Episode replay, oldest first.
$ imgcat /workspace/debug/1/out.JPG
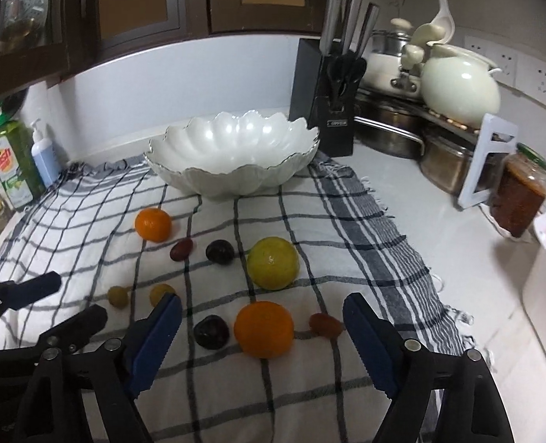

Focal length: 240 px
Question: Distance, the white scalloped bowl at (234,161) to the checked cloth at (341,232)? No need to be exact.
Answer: 245 mm

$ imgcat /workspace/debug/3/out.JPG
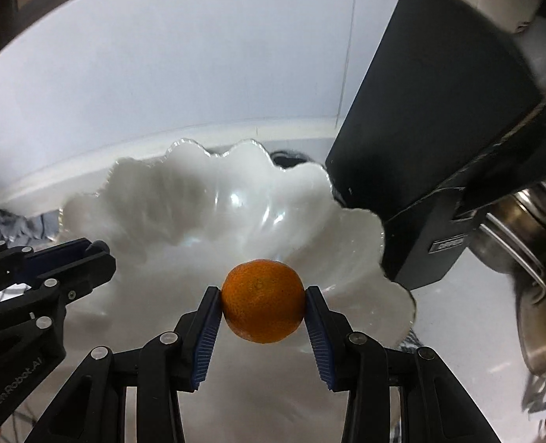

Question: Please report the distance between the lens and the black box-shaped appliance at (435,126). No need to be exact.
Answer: 96 mm

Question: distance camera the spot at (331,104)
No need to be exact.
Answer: 249 mm

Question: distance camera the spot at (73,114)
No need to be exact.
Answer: 180 mm

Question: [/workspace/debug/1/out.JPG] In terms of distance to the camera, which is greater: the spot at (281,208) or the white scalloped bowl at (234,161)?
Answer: The white scalloped bowl at (234,161)

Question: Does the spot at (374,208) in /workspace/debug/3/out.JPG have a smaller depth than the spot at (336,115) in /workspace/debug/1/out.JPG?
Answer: Yes

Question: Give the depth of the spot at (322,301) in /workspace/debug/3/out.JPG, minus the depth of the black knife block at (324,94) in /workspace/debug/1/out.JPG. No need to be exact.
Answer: -275 mm

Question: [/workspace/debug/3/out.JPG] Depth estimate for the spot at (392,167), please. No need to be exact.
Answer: 144 mm

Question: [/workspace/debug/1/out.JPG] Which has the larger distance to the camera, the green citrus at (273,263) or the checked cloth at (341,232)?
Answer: The checked cloth

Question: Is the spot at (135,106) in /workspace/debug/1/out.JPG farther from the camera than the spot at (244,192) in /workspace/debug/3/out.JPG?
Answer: Yes

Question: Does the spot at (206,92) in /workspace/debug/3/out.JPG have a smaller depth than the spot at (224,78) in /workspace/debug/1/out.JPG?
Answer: Yes

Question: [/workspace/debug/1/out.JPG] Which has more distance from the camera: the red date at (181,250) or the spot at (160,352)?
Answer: The red date at (181,250)

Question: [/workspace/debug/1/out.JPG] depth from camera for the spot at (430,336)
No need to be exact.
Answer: 167 mm

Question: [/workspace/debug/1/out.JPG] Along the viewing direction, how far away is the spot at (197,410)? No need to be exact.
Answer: 130 mm

